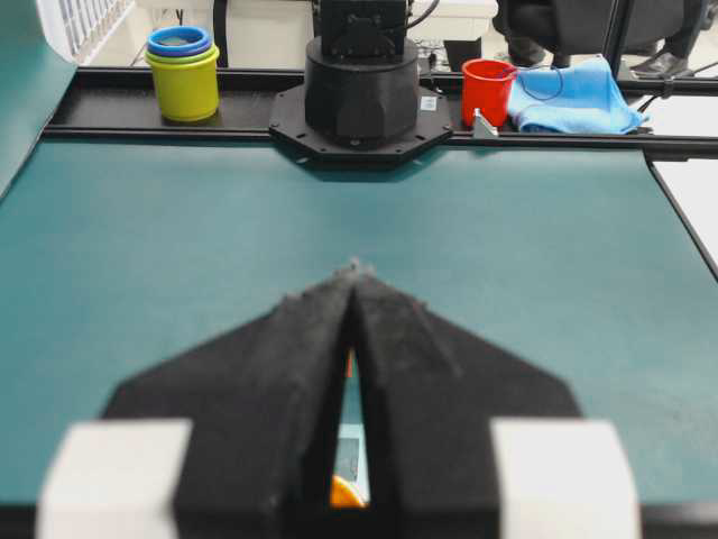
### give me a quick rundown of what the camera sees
A mostly clear teal work surface fills the view, with a black gripper reaching in from the bottom and partly hiding a few small items. Along the far edge are a stack of colourful cups, a black machine base on an octagonal plate, a red cup and a light blue cloth. Parts of a white surface and some dark shapes are visible in the background.

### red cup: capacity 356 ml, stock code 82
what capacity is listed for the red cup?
The red cup's listed capacity is 356 ml.

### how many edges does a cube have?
12 edges

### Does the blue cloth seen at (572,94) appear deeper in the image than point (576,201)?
yes

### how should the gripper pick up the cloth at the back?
Pinch a raised fold and lift slowly, watching for the thin dark cable next to it.

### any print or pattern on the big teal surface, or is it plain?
plain, no obvious pattern

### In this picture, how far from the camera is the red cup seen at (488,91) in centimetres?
82.6 cm

